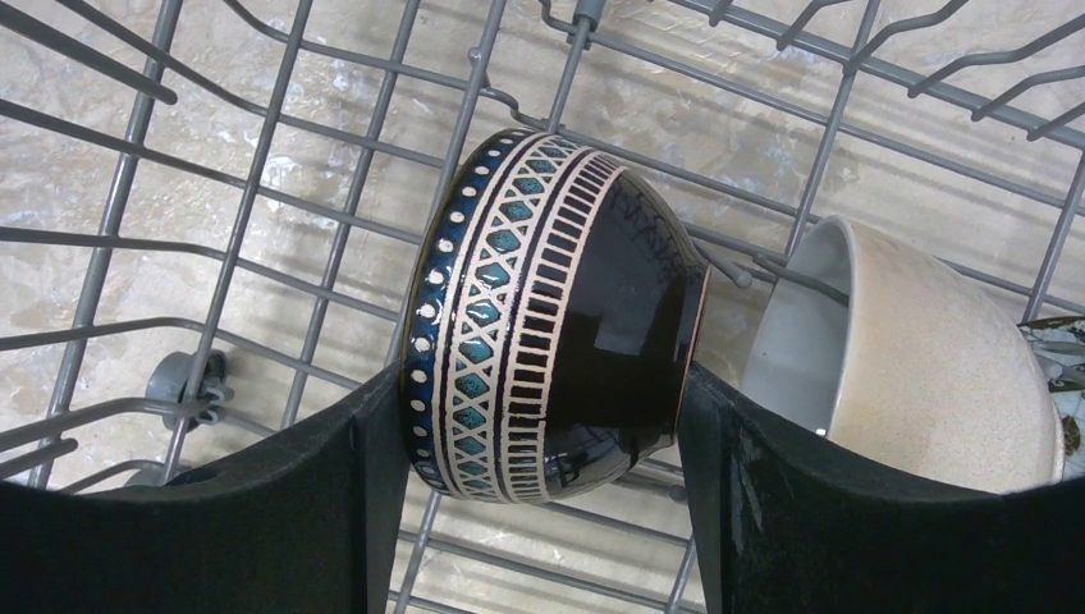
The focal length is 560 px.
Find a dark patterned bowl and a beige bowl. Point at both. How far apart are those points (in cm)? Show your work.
Dark patterned bowl: pixel (550, 333), depth ≈ 11.6 cm
Beige bowl: pixel (921, 357), depth ≈ 12.0 cm
Gap across the image ≈ 8.1 cm
Depth gap = 12.0 - 11.6 = 0.4 cm
Straight-line distance = √(gap across the image² + depth gap²) = √(8.1² + 0.4²) = 8.1 cm
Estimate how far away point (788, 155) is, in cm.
25.9
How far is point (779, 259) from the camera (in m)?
0.26
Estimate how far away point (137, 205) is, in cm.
24.2
